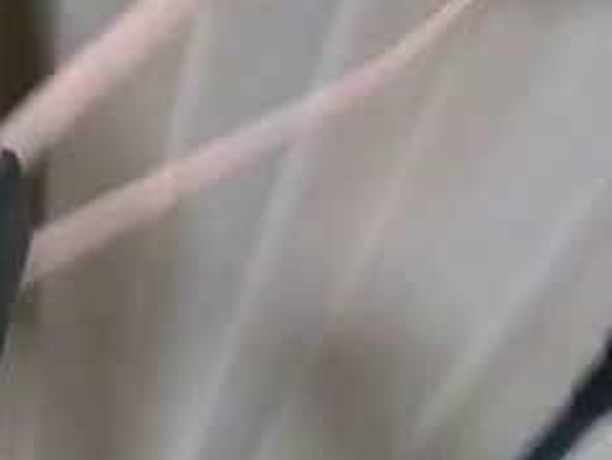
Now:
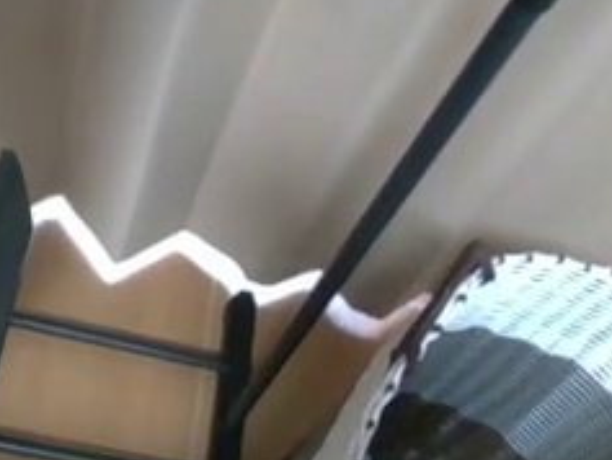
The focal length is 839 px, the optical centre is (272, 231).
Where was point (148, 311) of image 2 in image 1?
out of view
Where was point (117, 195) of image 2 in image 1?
out of view
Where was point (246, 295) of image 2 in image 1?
out of view
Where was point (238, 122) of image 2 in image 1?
[288, 415]
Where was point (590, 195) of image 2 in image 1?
out of view
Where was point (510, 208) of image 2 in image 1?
out of view
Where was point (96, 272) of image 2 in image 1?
out of view
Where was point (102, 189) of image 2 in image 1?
out of view
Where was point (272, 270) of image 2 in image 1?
out of view
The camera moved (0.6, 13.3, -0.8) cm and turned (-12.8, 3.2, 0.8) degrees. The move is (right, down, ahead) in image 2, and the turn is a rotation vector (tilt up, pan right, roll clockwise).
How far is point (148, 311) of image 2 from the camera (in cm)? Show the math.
Same point in image 1: out of view, so can't triangulate
Depth by eye ≈ 112.0 cm
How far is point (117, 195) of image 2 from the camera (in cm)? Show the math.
Same point in image 1: out of view, so can't triangulate
Depth by eye ≈ 114.1 cm
